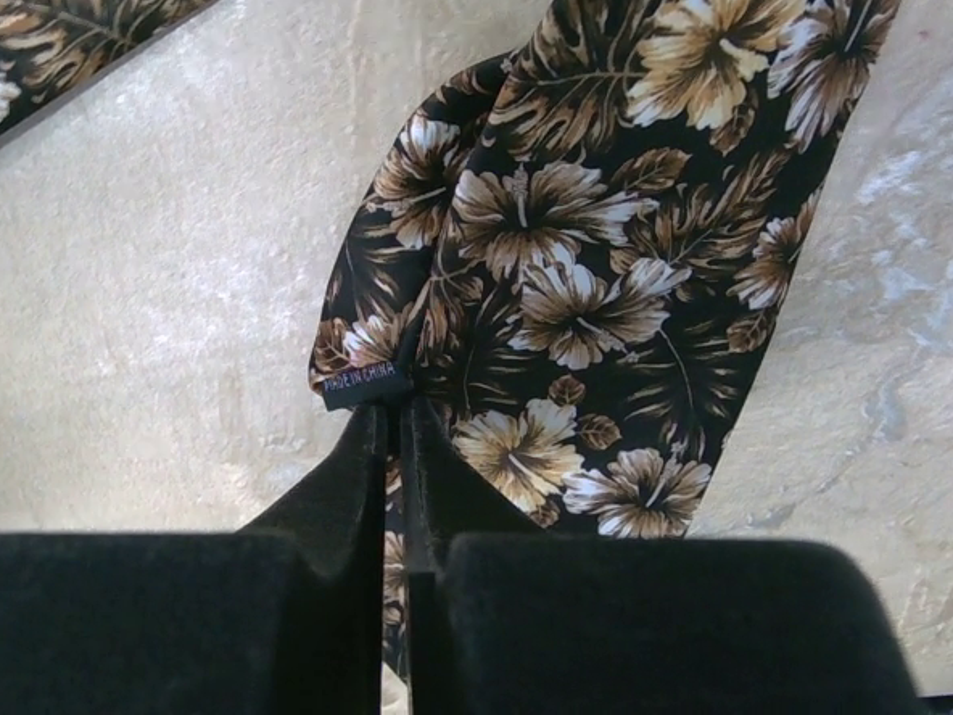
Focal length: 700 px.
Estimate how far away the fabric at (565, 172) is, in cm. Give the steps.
Actual size ≈ 7.3 cm
Endpoints: (414, 113), (794, 261)
Size in pixels = √((794 - 414)² + (261 - 113)²) = 408 px
Distance from the camera = focal length × actual size / size in pixels = 700 × 7.3 / 408 = 12.5 cm
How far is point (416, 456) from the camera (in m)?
0.106
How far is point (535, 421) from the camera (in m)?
0.142
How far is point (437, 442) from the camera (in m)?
0.114
